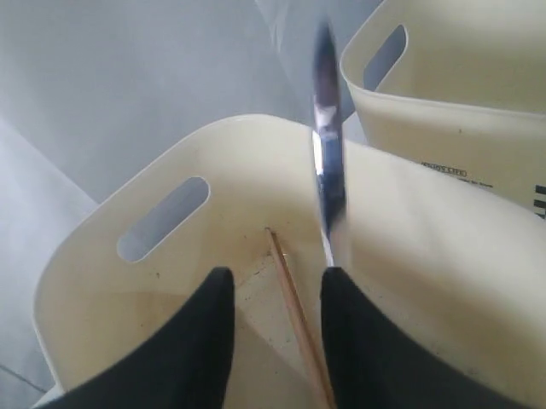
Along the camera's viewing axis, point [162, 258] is 310 millimeters out.
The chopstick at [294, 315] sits 334 millimeters from the camera.
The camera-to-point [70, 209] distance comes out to 370 millimeters.
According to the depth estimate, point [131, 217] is 279 millimeters from the camera.
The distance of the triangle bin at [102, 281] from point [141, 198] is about 57 millimeters.
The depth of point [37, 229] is 365 millimeters.
